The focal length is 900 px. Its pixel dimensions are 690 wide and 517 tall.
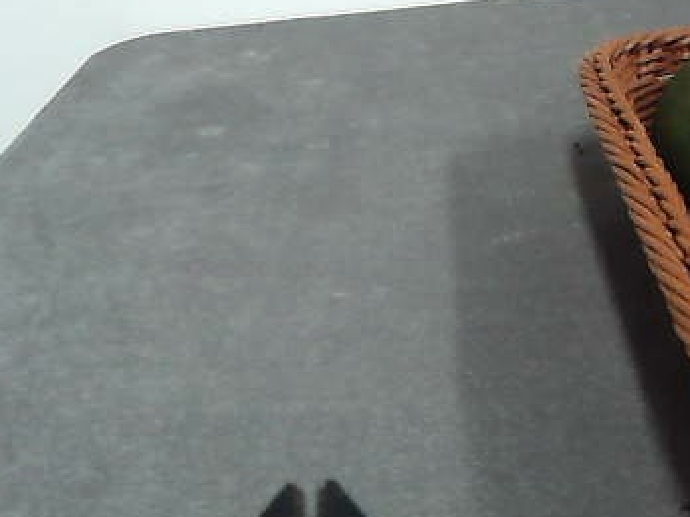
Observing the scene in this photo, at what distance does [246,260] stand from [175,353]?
0.070 metres

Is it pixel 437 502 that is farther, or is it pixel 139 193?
pixel 139 193

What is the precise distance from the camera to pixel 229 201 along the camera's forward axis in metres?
0.460

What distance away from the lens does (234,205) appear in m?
0.455

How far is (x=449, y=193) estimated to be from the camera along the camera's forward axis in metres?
0.441

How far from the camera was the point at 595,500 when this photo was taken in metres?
0.266

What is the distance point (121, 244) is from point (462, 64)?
0.270m

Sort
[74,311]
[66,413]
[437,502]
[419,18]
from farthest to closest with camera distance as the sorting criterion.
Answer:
[419,18] → [74,311] → [66,413] → [437,502]

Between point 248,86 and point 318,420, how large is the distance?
1.151 ft

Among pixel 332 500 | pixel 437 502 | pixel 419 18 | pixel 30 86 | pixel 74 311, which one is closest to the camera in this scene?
pixel 332 500

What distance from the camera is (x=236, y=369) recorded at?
33.9cm

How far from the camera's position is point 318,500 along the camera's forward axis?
27.8 centimetres

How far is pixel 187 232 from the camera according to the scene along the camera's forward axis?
435 millimetres

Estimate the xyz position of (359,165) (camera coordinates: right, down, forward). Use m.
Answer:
(0.008, -0.049, 0.479)

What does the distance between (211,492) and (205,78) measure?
0.407 meters

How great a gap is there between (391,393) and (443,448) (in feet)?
0.112

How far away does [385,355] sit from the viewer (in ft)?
1.105

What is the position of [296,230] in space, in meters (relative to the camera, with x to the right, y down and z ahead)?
(-0.023, -0.013, 0.425)

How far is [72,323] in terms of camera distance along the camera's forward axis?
1.241 ft

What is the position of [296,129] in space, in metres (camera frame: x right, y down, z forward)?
(-0.029, -0.075, 0.529)

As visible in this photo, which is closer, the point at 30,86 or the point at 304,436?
the point at 304,436

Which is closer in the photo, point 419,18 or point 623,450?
point 623,450

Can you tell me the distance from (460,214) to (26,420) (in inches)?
8.31
